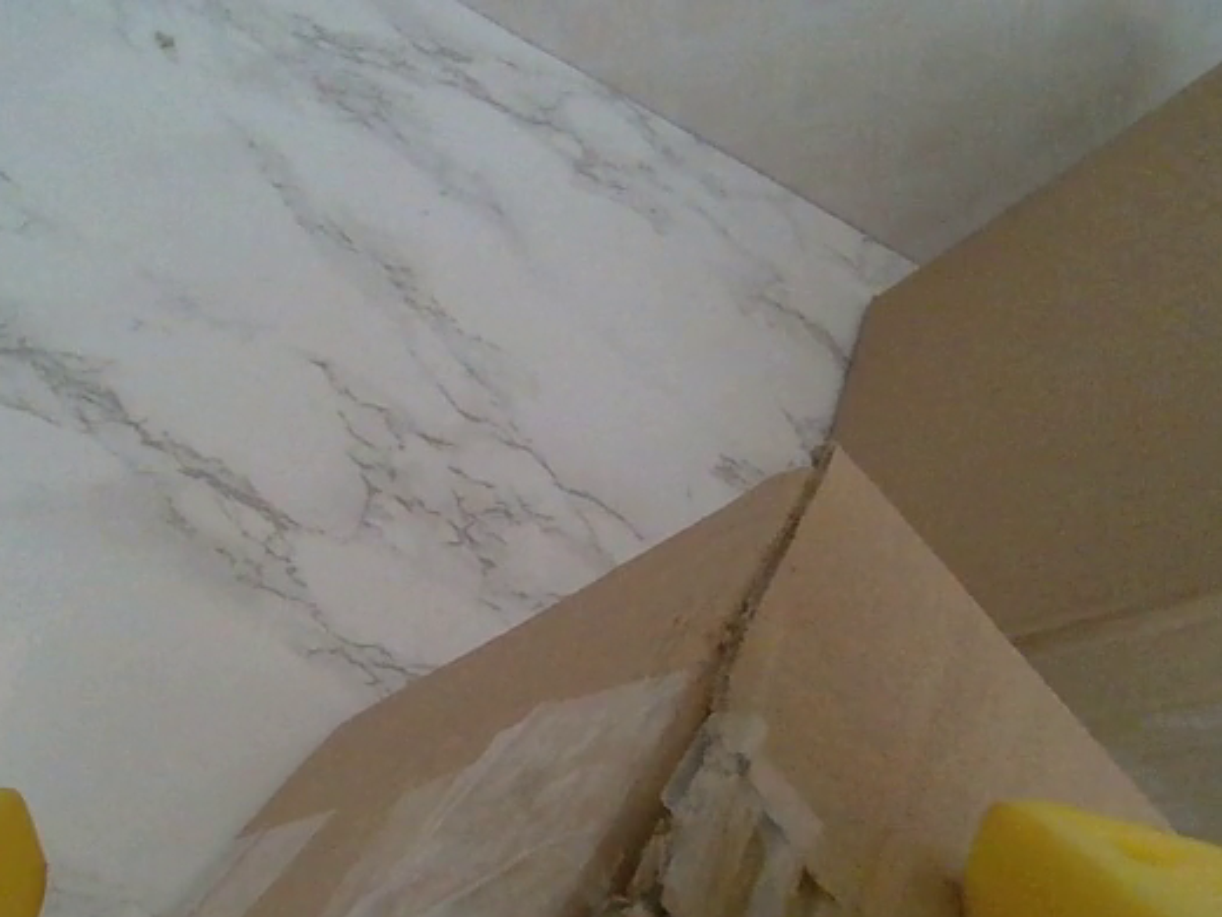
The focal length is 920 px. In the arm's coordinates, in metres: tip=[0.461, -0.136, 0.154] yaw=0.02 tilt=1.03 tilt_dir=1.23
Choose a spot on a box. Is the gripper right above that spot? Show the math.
Box: pixel (1044, 404)
Where the gripper would land: (500, 845)
Offset right in the picture ≈ 0.214 m
Offset up in the picture ≈ 0.149 m
Picture right, in the arm's axes = (cos(yaw), sin(yaw)) = (cos(0.02), sin(0.02)) = (1.000, 0.020)
Picture up, in the arm's axes = (-sin(yaw), cos(yaw)) = (-0.020, 1.000)
Move = offset right × picture right + offset up × picture up = 0.214 × (1.000, 0.020) + 0.149 × (-0.020, 1.000) = (0.211, 0.153) m
New position = tip + move = (0.461, -0.136) + (0.211, 0.153) = (0.672, 0.017) m
Length of the move = √(0.211² + 0.153²) = 0.261 m
Lined up (within 0.02 m)? 0.261 ≥ 0.02, so no
